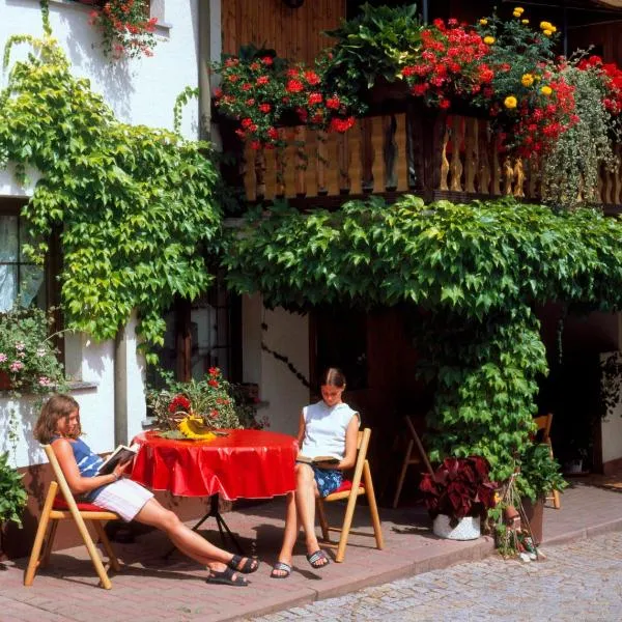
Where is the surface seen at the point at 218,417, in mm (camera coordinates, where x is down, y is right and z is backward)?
(913, -797, -10352)

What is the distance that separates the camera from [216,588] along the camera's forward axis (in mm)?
7934

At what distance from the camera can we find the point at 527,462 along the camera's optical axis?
9.86m

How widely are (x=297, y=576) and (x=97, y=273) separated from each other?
116 inches

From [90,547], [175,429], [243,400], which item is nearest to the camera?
[90,547]

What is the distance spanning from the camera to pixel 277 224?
10211mm

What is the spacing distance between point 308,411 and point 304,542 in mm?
1058

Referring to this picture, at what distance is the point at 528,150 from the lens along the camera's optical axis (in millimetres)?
10320

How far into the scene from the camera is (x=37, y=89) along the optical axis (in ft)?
30.1

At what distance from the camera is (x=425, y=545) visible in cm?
939

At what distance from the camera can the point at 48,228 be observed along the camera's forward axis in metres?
9.30

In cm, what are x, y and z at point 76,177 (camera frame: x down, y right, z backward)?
(-103, -182, -936)

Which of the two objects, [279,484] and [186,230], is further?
[186,230]

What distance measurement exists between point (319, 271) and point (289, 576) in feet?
8.36

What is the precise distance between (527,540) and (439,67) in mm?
3795

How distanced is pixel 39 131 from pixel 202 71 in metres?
2.02

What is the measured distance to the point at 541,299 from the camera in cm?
965

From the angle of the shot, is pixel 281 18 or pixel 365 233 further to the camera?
pixel 281 18

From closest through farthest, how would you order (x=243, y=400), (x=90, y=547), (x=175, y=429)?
(x=90, y=547) < (x=175, y=429) < (x=243, y=400)

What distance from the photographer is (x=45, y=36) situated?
9.27 metres

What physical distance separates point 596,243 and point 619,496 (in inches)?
135

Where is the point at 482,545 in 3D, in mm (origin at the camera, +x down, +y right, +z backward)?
(1841, 1345, -9445)

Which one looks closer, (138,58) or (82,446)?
(82,446)
